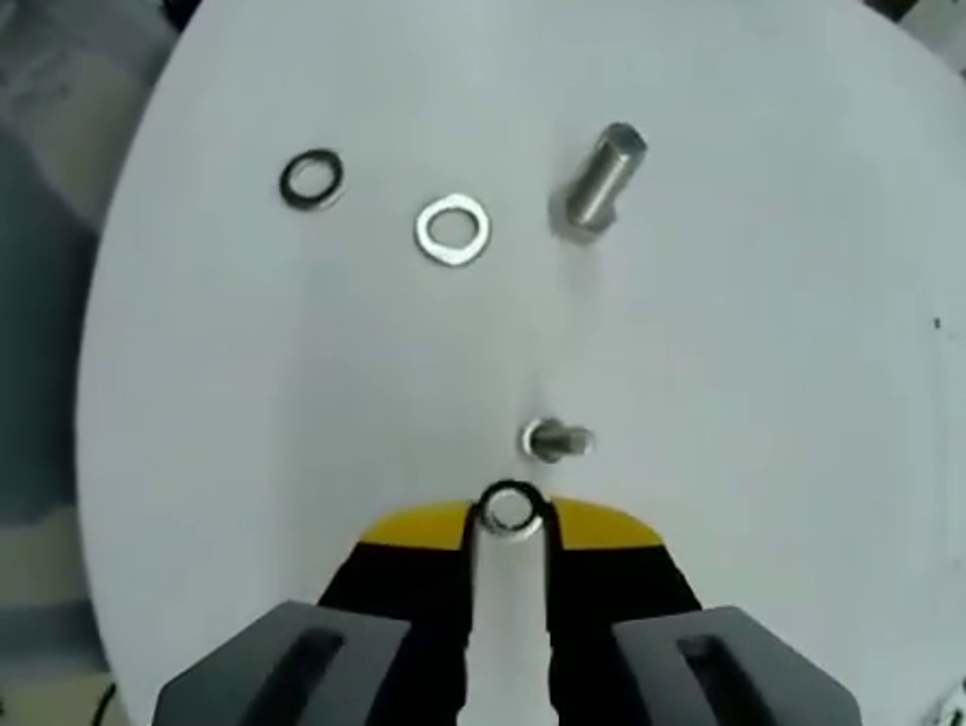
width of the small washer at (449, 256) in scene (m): 0.034
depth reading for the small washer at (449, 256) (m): 0.205
